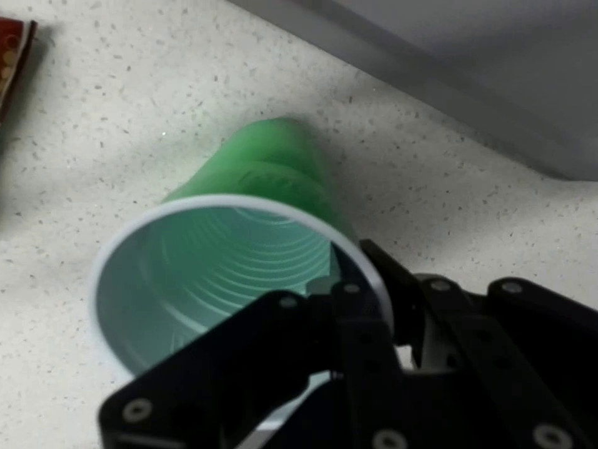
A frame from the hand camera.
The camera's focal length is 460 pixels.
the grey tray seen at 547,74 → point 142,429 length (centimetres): 24.7
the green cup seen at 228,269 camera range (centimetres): 19.9
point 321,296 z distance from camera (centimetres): 13.3
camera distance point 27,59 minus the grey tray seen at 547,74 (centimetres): -3.9
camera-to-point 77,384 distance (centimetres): 29.9
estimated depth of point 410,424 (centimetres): 7.5
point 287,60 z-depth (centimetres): 21.8
